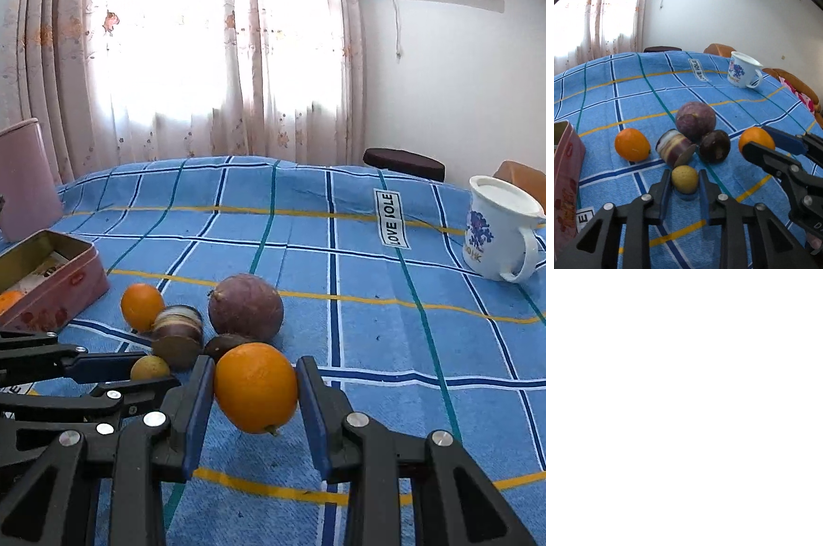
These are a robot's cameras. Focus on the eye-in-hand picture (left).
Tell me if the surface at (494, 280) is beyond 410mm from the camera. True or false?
false
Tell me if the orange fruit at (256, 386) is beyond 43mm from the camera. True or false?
true
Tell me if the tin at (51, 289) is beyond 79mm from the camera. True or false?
true
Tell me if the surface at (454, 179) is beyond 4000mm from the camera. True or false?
false
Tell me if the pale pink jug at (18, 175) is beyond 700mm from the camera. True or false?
false
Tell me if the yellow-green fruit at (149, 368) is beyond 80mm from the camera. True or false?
true
